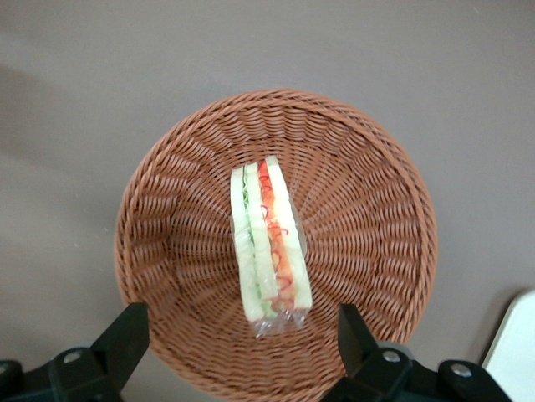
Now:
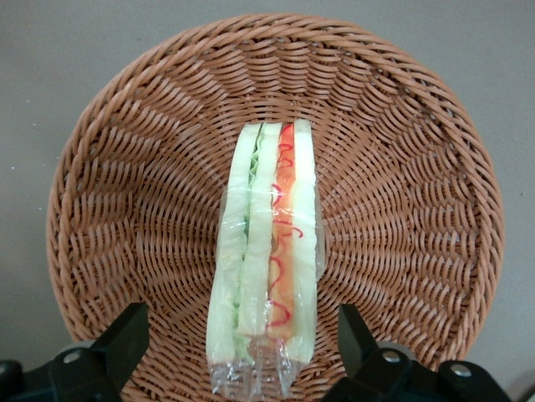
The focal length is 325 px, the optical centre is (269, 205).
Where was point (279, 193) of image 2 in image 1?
[267, 210]
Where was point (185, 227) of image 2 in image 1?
[209, 253]
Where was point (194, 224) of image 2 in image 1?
[215, 249]
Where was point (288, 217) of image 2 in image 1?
[276, 223]
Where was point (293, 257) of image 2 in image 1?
[285, 247]
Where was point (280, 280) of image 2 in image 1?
[280, 263]
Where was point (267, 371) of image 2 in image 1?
[286, 318]
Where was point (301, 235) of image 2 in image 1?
[287, 233]
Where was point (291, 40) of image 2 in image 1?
[247, 109]
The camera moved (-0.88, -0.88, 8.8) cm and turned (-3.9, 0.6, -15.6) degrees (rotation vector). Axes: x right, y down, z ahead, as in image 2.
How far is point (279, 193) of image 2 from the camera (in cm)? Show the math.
Match in image 1: (267, 210)
Lens distortion: small
Without the rotation = (267, 210) rotated by (3.9, -0.6, 15.6) degrees = (265, 187)
Shift in x = 265 - 279 = -14 px
Pixels from centre = 265 - 269 = -4 px
Depth = (focal length × move right - pixels from centre × move ahead) / shift = (325 × (-0.88) - (-4) × 8.8) / (-14) = (-286 - (-35.2)) / (-14) = -250.8 / (-14) = 17.9 cm
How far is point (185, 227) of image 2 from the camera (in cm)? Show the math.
Match in image 1: (209, 253)
Lens distortion: small
Without the rotation = (209, 253) rotated by (3.9, -0.6, 15.6) degrees = (198, 213)
Shift in y = 213 - 227 = -14 px
Pixels from centre = 213 - 205 = 8 px
Depth = (focal length × move down - pixels from centre × move ahead) / shift = (325 × (-0.88) - 8 × 8.8) / (-14) = (-286 - 70.4) / (-14) = -356.4 / (-14) = 25.5 cm
